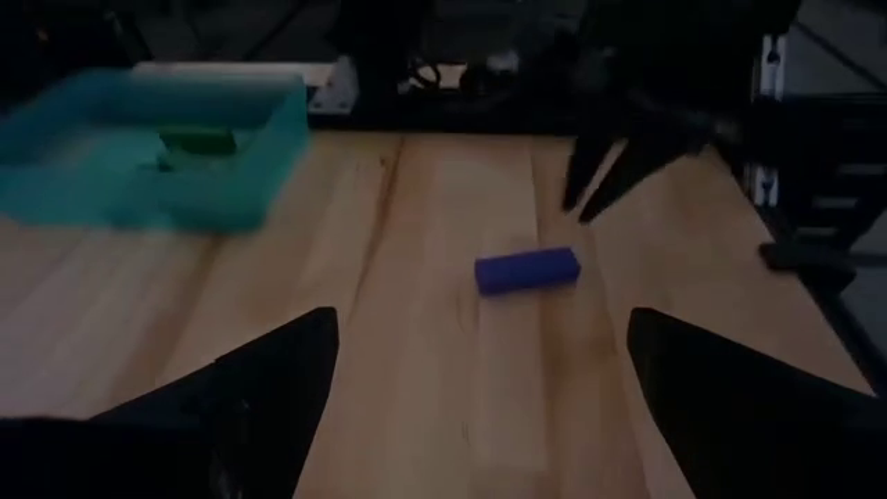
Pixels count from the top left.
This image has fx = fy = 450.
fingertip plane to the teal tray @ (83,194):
272 mm
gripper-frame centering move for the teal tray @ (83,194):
318 mm to the left, 26 mm down
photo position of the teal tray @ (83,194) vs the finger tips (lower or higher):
higher
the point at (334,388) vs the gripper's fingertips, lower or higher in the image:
lower
